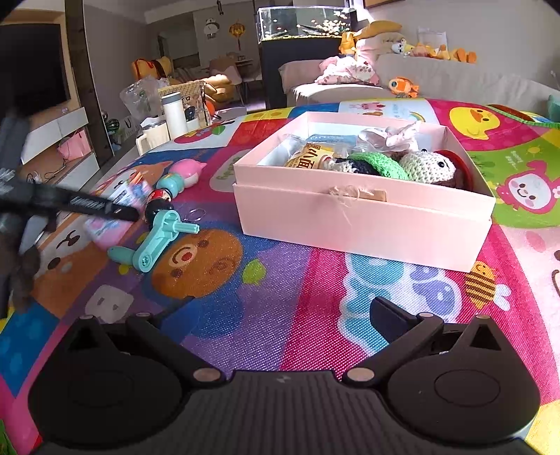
(1) How far is the spot at pixel (119, 117) to the spot at pixel (338, 276)?
A: 3.964 meters
B: 1.563 meters
C: 2.489 meters
Solution: A
(2) Report the depth value at the spot at pixel (113, 230).
A: 0.408 meters
B: 0.239 meters
Solution: B
(3) distance from camera to the spot at pixel (119, 117)?
A: 2.873 meters
B: 5.516 meters
Solution: A
(4) Guess how far the spot at pixel (338, 276) is from the lens.
A: 0.091 meters
B: 0.187 meters
Solution: B
